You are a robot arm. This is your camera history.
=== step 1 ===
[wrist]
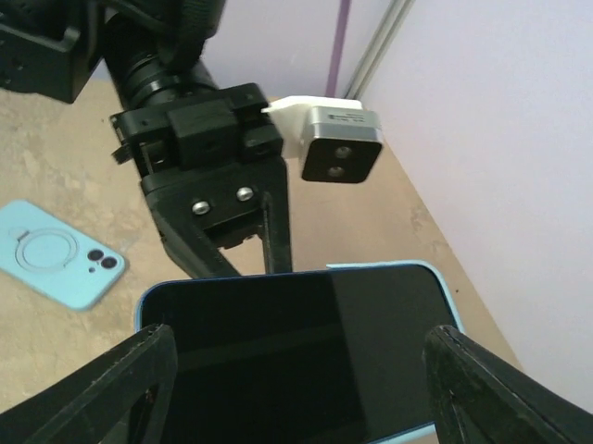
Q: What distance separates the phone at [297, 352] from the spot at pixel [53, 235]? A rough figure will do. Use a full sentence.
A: The 3D distance between the phone at [297, 352] and the spot at pixel [53, 235] comes to 38 cm.
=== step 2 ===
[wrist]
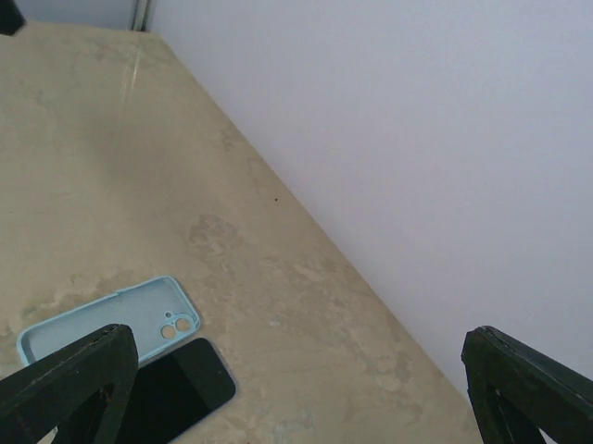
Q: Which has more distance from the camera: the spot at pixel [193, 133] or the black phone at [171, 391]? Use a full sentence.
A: Of the two, the black phone at [171, 391] and the spot at pixel [193, 133], the farther is the spot at pixel [193, 133].
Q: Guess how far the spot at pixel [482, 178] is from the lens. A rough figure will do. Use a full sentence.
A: The spot at pixel [482, 178] appears at a camera distance of 43 cm.
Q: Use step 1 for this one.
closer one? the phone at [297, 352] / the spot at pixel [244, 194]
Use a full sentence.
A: Between the phone at [297, 352] and the spot at pixel [244, 194], the one that comes first in depth is the phone at [297, 352].
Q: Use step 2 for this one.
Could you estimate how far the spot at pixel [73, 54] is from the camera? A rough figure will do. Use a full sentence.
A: The spot at pixel [73, 54] is at a depth of 58 cm.
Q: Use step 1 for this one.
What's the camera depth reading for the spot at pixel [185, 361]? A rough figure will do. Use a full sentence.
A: Measured from the camera, the spot at pixel [185, 361] is 12 cm away.
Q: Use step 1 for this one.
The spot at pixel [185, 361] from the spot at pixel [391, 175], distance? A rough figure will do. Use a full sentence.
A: The spot at pixel [391, 175] lies at a distance from the spot at pixel [185, 361] of about 64 cm.
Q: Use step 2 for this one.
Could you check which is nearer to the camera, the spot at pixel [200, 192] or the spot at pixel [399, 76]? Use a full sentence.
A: Between the spot at pixel [399, 76] and the spot at pixel [200, 192], the nearer to the camera turns out to be the spot at pixel [399, 76].
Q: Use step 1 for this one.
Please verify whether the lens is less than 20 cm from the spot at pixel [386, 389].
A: Yes.
